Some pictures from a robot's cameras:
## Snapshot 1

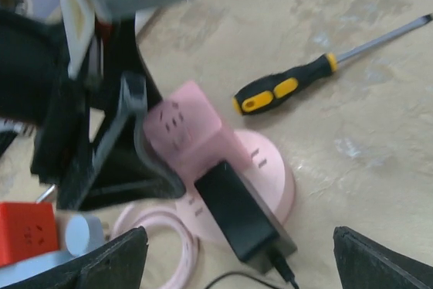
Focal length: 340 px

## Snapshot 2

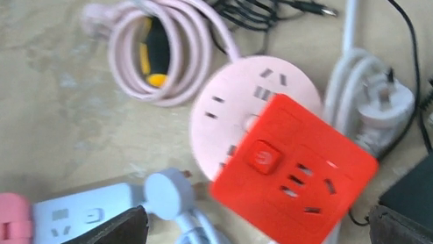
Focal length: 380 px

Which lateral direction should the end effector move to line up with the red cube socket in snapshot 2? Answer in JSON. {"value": "right"}
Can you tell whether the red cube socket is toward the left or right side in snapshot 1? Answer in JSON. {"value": "left"}
